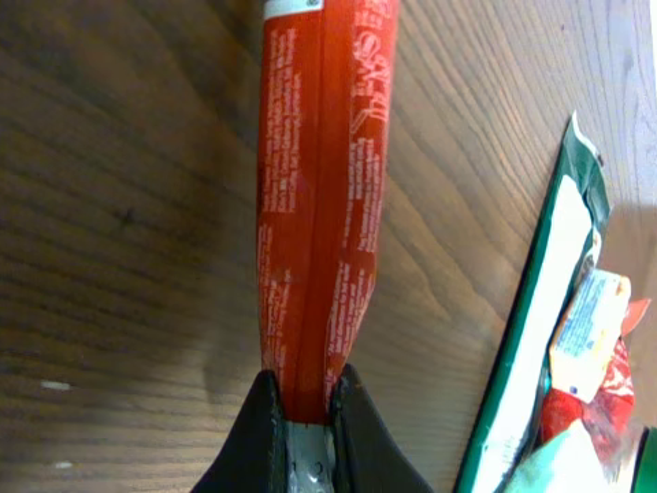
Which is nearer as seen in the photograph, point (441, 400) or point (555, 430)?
point (441, 400)

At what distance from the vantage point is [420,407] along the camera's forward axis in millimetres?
206

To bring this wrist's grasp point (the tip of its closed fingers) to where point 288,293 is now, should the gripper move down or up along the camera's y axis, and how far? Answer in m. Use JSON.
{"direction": "up", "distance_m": 0.026}

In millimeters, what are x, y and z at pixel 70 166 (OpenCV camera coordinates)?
(-49, -15, 80)

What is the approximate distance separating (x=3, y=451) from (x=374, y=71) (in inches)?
3.88

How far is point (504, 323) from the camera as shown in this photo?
0.273 m

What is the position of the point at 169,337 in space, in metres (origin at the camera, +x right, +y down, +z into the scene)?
(-0.037, 0.021, 0.102)

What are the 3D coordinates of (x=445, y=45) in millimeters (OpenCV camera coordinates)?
(44, -77, 172)

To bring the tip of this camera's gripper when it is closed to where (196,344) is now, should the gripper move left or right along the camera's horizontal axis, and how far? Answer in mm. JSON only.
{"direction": "left", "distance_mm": 26}

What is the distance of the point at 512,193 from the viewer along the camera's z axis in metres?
0.247

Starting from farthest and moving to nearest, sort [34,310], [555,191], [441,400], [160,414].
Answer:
[555,191] → [441,400] → [160,414] → [34,310]

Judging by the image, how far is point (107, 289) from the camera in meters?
0.089

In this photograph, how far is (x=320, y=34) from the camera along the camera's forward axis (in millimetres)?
80

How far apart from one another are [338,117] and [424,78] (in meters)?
0.099

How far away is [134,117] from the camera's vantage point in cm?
8.7

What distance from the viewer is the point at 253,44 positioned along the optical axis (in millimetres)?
106

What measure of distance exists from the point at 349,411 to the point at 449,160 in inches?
5.49

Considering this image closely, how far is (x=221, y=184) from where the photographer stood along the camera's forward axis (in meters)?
0.106

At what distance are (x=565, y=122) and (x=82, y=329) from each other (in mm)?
309

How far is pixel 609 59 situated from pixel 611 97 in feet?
0.114

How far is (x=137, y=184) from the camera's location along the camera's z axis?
0.296 feet

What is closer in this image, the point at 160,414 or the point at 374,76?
the point at 374,76

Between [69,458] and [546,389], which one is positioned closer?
[69,458]

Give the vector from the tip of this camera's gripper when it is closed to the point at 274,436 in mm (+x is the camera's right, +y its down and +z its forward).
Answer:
(-1, -6, -29)

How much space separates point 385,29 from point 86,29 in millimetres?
55

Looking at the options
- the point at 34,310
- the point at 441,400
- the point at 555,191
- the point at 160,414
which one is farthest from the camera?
the point at 555,191

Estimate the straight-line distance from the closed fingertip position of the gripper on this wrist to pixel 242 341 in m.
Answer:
0.031
